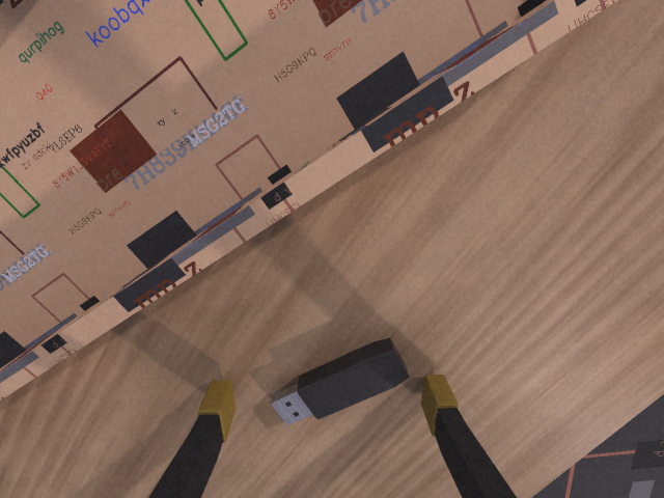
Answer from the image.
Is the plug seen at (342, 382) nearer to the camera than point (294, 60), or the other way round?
Point (294, 60)

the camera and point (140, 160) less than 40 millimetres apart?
No

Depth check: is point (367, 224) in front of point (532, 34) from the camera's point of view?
No

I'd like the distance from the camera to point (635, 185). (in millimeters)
About 100 millimetres

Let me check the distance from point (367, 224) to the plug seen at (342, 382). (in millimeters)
About 54 millimetres

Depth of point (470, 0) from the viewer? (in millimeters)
About 81 millimetres

